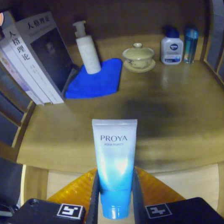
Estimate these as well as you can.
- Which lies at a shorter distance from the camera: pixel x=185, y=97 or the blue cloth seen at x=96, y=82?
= pixel x=185, y=97
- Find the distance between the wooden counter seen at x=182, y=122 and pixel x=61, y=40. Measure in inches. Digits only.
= 15.4
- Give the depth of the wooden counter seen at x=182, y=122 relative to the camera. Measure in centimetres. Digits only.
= 23.6
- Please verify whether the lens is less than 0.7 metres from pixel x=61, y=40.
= Yes.
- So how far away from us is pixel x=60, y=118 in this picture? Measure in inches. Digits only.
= 12.0
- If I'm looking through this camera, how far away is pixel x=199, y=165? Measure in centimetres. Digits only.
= 17.5
